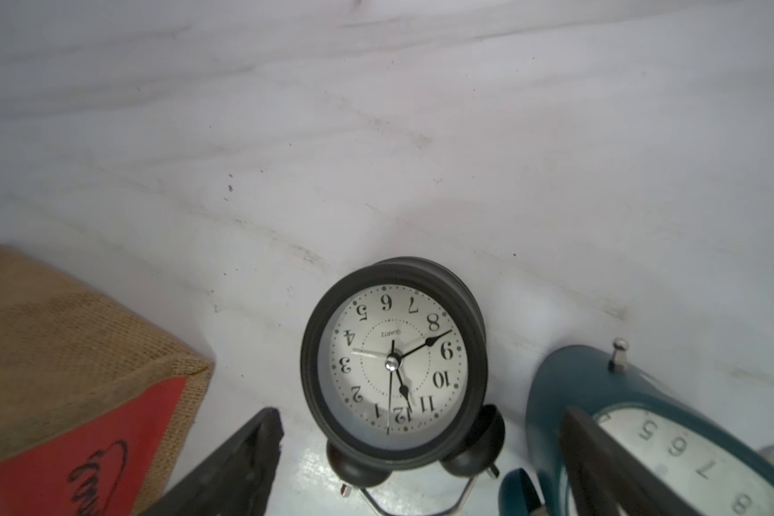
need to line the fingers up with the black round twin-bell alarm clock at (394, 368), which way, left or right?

left

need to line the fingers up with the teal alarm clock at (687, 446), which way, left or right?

right

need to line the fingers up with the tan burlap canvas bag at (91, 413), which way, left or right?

left

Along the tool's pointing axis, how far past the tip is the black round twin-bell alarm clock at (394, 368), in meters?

0.033

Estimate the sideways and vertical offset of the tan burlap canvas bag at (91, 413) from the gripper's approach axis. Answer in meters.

left 0.147, down 0.030

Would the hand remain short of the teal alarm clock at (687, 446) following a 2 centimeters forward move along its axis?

no

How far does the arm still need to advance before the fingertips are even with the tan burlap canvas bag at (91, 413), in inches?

1.1

